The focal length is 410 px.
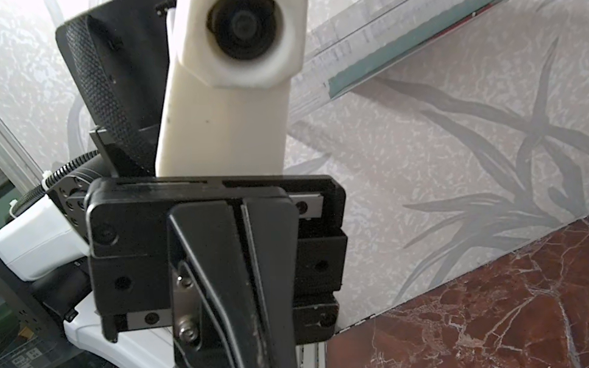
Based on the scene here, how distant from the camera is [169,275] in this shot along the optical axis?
0.158m

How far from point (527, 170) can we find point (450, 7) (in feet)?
0.975

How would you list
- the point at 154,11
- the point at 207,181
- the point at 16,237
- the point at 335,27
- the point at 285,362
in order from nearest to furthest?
the point at 285,362, the point at 207,181, the point at 154,11, the point at 16,237, the point at 335,27

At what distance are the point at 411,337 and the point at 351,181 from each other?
24.8 cm

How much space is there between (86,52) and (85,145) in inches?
21.10

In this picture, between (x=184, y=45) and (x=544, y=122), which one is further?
(x=544, y=122)

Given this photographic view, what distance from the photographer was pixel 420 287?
2.399 feet

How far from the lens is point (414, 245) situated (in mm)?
710

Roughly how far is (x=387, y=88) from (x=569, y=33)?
0.845 ft

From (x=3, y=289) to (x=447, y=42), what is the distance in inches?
24.29

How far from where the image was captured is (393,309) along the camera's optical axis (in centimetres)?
65.3

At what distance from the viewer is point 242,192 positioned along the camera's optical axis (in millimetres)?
157

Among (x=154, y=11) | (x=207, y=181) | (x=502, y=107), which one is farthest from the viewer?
(x=502, y=107)

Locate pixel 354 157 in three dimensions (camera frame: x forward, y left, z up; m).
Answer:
(0.673, -0.095, 0.035)

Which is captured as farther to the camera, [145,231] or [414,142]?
[414,142]

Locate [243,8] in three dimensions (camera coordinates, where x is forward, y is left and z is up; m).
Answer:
(0.122, 0.014, 0.045)

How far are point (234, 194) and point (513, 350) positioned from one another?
0.461 m

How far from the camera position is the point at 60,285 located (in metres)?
0.419

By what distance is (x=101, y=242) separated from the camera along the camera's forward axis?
0.464ft

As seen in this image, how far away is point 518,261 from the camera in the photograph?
1.952ft

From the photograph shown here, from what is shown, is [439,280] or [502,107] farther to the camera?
[439,280]

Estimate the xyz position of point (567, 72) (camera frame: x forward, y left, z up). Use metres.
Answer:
(0.621, -0.397, 0.147)

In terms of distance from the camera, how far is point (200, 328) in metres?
0.145
